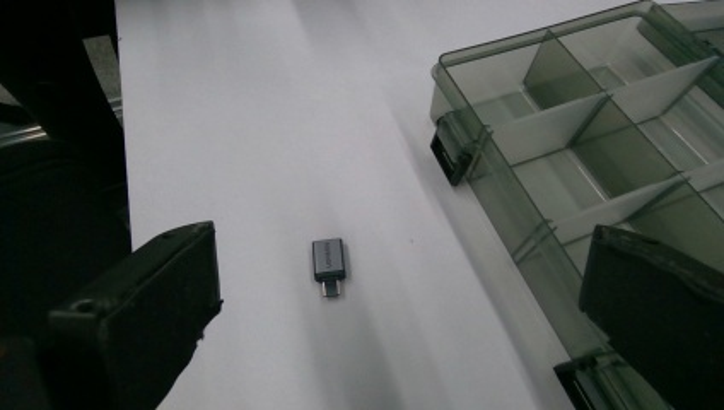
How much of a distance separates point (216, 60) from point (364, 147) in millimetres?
124

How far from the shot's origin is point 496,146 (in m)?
0.16

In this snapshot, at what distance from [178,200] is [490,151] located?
0.16 meters

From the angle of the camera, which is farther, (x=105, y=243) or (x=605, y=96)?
(x=105, y=243)

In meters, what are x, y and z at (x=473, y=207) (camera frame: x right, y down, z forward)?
(0.058, 0.001, 0.191)

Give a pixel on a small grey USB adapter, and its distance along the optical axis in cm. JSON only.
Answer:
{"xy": [330, 260], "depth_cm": 17.1}

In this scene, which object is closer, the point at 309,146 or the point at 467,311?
the point at 467,311

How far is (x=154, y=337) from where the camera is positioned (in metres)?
0.07

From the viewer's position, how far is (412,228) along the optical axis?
0.19m

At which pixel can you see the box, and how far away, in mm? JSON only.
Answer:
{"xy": [579, 135], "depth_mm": 192}

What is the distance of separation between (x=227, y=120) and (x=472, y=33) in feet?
0.57

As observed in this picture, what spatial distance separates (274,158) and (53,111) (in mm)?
279

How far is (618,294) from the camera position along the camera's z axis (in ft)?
0.25

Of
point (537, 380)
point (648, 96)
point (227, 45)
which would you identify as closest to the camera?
point (537, 380)

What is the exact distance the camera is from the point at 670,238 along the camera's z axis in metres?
0.16

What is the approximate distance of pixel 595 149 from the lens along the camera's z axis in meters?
0.19

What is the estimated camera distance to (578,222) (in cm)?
15.0

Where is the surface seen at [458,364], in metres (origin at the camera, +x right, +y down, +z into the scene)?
(0.041, 0.067, 0.156)

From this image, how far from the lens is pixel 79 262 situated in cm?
19.3
